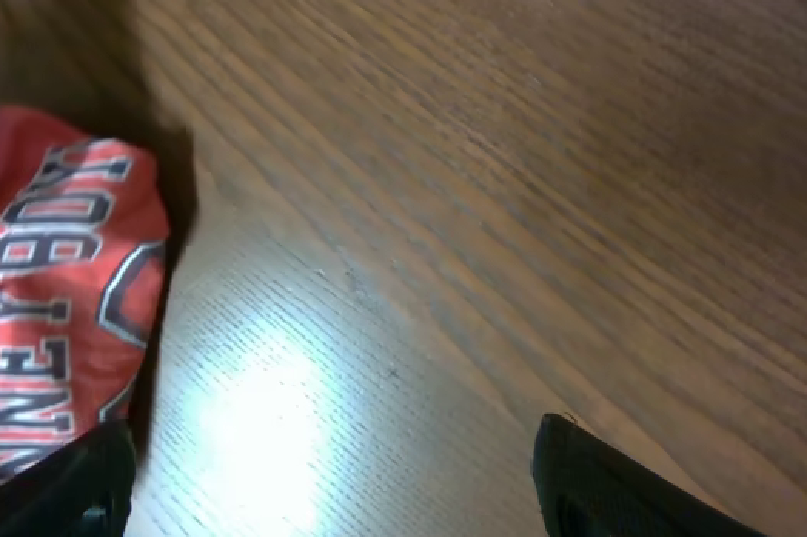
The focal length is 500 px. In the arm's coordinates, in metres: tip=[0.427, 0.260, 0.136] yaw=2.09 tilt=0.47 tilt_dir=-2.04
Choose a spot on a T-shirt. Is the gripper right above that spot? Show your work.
T-shirt: pixel (3, 216)
Spot straight below the gripper: (413, 337)
Error right in the image ≈ -0.184 m
Error up in the image ≈ 0.055 m
Image right, in the arm's axes = (cos(yaw), sin(yaw)) = (cos(2.09), sin(2.09)) = (-0.496, 0.868)
Image up, in the arm's axes = (-sin(yaw), cos(yaw)) = (-0.868, -0.496)
Move = error right × image right + error up × image up = -0.184 × (-0.496, 0.868) + 0.055 × (-0.868, -0.496) = (0.044, -0.187) m
Goal = tip + move = (0.427, 0.260) + (0.044, -0.187) = (0.471, 0.073) m
Length of the move = √(0.044² + (-0.187)²) = 0.192 m
Lined up (within 0.02 m)? 0.192 ≥ 0.02, so no
